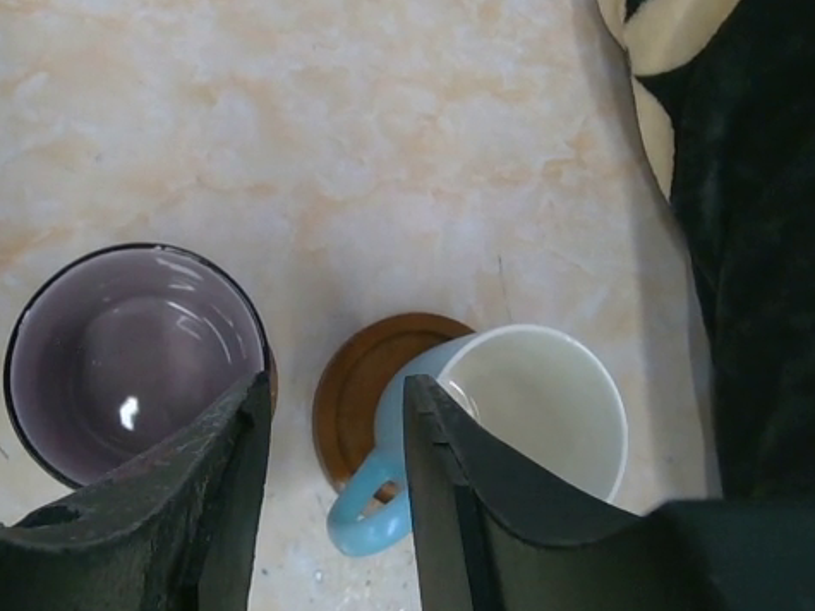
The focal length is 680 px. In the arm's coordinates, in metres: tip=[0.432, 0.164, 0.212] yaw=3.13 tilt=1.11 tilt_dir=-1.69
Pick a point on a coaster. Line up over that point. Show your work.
Coaster: pixel (356, 378)
Spot straight below the gripper: (251, 424)
Error right in the image ≈ 0.050 m
Error up in the image ≈ 0.023 m
Image right, in the arm's axes = (cos(yaw), sin(yaw)) = (cos(3.13), sin(3.13)) = (-1.000, 0.012)
Image up, in the arm's axes = (-sin(yaw), cos(yaw)) = (-0.012, -1.000)
Move = error right · image right + error up · image up = 0.050 · (-1.000, 0.012) + 0.023 · (-0.012, -1.000) = (-0.050, -0.022) m
Target = tip + move = (0.432, 0.164) + (-0.050, -0.022) = (0.382, 0.142) m
Length of the move = √((-0.050)² + (-0.022)²) = 0.055 m
Lined up already (within 0.02 m)? 0.055 ≥ 0.02, so no
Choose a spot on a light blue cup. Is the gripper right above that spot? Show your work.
Light blue cup: pixel (537, 390)
Spot straight below the gripper: (251, 424)
Error right in the image ≈ 0.115 m
Error up in the image ≈ 0.013 m
Image right, in the arm's axes = (cos(yaw), sin(yaw)) = (cos(3.13), sin(3.13)) = (-1.000, 0.012)
Image up, in the arm's axes = (-sin(yaw), cos(yaw)) = (-0.012, -1.000)
Move = error right · image right + error up · image up = 0.115 · (-1.000, 0.012) + 0.013 · (-0.012, -1.000) = (-0.115, -0.012) m
Target = tip + move = (0.432, 0.164) + (-0.115, -0.012) = (0.317, 0.152) m
Length of the move = √((-0.115)² + (-0.012)²) = 0.116 m
Lined up (within 0.02 m)? 0.116 ≥ 0.02, so no
